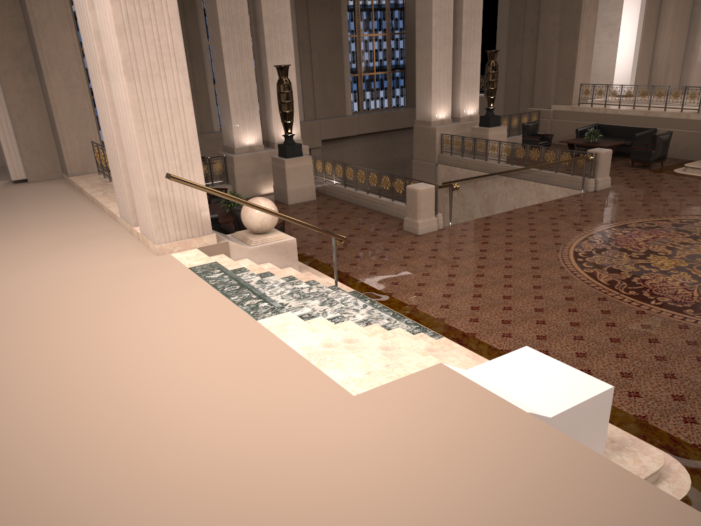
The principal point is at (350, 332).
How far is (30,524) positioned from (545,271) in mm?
7430

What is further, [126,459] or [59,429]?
[59,429]

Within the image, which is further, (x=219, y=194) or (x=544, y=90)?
(x=544, y=90)

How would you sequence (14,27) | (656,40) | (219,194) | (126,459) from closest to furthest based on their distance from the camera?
(126,459), (219,194), (14,27), (656,40)

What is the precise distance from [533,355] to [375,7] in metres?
21.5

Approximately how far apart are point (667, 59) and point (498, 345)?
18604mm

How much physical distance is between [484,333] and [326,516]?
4390 millimetres

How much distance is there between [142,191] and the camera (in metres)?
6.93

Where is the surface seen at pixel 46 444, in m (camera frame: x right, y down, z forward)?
(-1.88, 0.70, 3.73)

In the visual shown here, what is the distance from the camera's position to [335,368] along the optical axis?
4425mm

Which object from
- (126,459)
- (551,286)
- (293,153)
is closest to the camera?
(126,459)

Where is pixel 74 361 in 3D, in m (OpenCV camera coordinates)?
(-2.16, 0.23, 4.74)

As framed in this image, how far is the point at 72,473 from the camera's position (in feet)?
11.3

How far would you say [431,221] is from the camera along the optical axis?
10742mm

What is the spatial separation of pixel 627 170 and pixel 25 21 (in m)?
13.3

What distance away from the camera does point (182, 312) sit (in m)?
5.52

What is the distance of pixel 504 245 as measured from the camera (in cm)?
990

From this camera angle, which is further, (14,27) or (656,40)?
(656,40)

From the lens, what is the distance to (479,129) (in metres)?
15.9

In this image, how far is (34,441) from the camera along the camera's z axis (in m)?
3.77

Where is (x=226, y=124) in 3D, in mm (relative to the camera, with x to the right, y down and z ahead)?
(-2834, -4752, 13833)

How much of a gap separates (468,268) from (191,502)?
21.8 ft

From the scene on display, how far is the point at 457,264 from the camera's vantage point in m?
9.21
